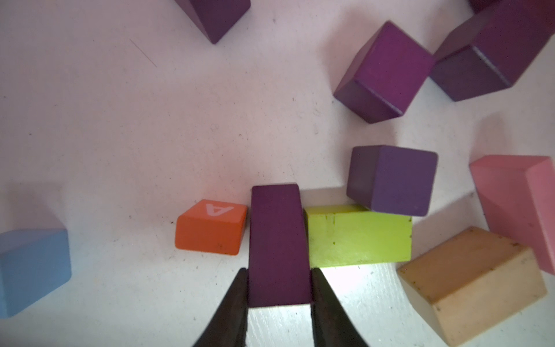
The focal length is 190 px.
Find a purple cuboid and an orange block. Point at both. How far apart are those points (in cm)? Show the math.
Purple cuboid: pixel (392, 174), depth ≈ 9.4 cm
Orange block: pixel (209, 228), depth ≈ 9.0 cm
Gap across the image ≈ 9.0 cm
Depth gap = 9.4 − 9.0 = 0.4 cm
Straight-line distance = √(gap across the image² + depth gap²) = √(9.0² + 0.4²) = 9.0 cm
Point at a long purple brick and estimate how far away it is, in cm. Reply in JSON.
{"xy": [214, 15], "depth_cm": 9.4}
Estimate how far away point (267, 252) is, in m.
0.09
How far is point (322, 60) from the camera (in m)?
0.12
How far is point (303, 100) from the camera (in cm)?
11.7
